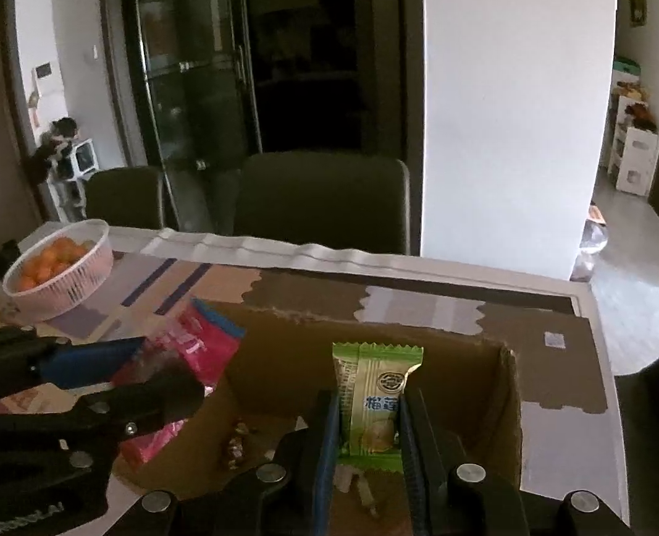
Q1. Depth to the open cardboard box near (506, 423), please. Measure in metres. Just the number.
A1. 0.189

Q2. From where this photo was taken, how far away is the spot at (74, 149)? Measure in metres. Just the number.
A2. 1.737

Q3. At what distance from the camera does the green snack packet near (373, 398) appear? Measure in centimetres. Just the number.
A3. 11.7

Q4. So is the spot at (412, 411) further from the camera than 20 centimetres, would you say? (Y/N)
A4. N

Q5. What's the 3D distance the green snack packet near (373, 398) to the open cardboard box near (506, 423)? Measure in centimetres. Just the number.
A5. 12.2

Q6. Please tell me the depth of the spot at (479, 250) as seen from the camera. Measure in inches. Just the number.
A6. 53.3

